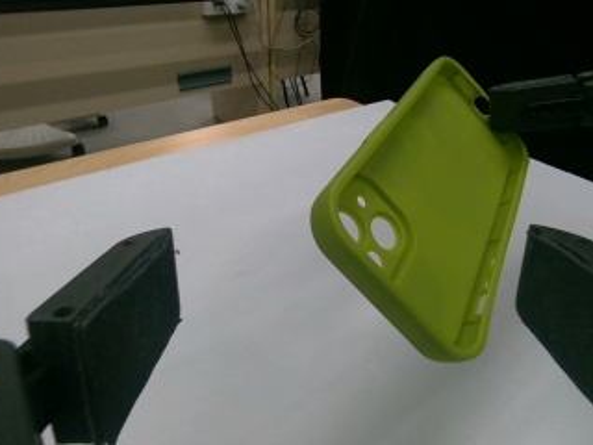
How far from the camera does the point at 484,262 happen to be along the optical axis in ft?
0.568

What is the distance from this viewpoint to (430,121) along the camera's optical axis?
0.194m

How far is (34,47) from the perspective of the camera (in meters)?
1.166

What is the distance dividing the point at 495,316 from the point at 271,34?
1.496m

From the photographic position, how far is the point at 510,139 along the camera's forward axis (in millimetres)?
224

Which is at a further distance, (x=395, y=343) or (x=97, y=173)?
(x=97, y=173)

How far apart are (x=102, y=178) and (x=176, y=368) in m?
0.244

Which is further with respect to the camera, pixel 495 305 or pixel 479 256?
pixel 495 305

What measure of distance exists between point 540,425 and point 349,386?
0.100 m

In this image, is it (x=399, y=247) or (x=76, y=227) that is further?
(x=76, y=227)

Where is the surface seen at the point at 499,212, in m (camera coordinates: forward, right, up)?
(0.197, 0.101, 0.005)

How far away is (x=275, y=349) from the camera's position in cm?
24.2

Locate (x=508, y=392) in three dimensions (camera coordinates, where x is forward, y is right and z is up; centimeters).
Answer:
(21.9, 11.8, -9.4)

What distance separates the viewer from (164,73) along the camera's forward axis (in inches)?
55.41

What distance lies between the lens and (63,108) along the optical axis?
129.7 centimetres

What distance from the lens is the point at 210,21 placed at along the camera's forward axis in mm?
1385

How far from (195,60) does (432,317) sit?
4.882 ft
